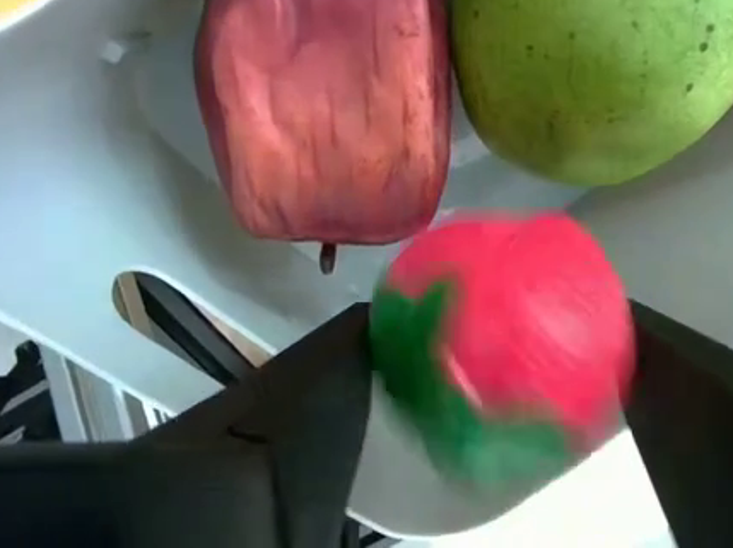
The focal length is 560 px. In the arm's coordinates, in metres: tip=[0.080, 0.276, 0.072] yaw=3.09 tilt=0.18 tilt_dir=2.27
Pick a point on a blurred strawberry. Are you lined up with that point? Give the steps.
Blurred strawberry: at (504, 367)
Where the gripper would land: (505, 332)
Error right in the picture ≈ -0.006 m
Error up in the picture ≈ 0.012 m, ignoring height (the point only appears below the landing spot because of the viewpoint)
Picture right, in the arm's axes = (cos(yaw), sin(yaw)) = (cos(3.09), sin(3.09)) = (-0.999, 0.052)
Picture up, in the arm's axes = (-sin(yaw), cos(yaw)) = (-0.052, -0.999)
Move = error right * picture right + error up * picture up = -0.006 * (-0.999, 0.052) + 0.012 * (-0.052, -0.999) = (0.005, -0.012) m
Goal = tip + move = (0.080, 0.276) + (0.005, -0.012) = (0.085, 0.264) m
Distance to move = sqrt(0.005^2 + (-0.012)^2) = 0.013 m
Lined up (within 0.02 m)? 0.013 < 0.02, so yes
